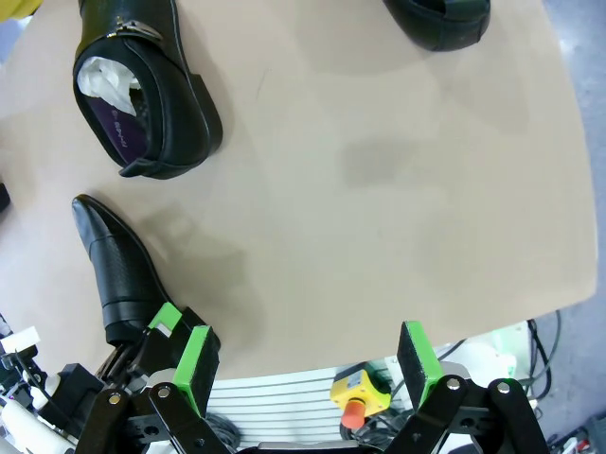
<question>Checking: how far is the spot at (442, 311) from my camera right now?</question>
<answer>0.323 m</answer>
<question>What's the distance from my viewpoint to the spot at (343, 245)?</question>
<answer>0.319 m</answer>
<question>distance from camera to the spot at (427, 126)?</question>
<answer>0.254 m</answer>
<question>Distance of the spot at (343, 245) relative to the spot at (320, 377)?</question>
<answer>0.385 m</answer>
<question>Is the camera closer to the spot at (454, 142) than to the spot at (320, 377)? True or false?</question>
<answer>True</answer>
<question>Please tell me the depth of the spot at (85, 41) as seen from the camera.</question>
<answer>0.199 m</answer>
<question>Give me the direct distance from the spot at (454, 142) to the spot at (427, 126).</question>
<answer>0.026 m</answer>
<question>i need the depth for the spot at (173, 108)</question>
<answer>0.226 m</answer>
